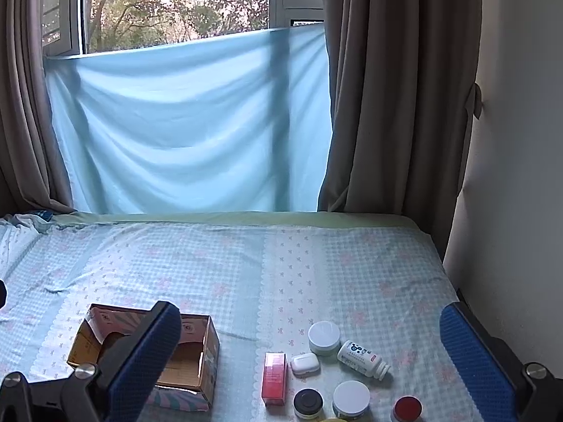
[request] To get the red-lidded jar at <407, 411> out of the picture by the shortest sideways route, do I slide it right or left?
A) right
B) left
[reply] A
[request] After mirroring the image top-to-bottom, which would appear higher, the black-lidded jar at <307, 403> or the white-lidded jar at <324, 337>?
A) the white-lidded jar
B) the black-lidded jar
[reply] B
